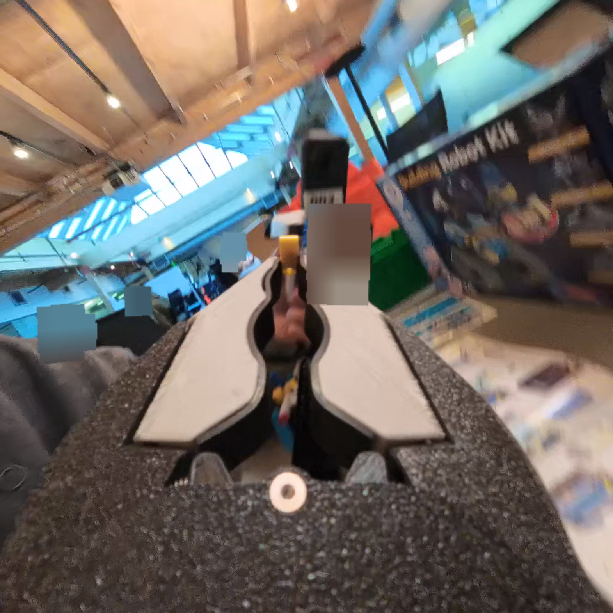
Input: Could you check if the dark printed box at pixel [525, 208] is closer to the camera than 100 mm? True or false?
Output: false
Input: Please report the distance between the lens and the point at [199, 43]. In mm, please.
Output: Around 3716 mm.
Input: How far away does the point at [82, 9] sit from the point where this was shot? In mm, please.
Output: About 2555 mm from the camera.
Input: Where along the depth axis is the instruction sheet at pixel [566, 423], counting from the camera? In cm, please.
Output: The instruction sheet at pixel [566, 423] sits about 23.8 cm away.
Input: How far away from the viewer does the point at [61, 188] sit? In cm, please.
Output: Approximately 439.8 cm.
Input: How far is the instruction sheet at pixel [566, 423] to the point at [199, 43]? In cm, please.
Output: About 508.9 cm, straight-line.
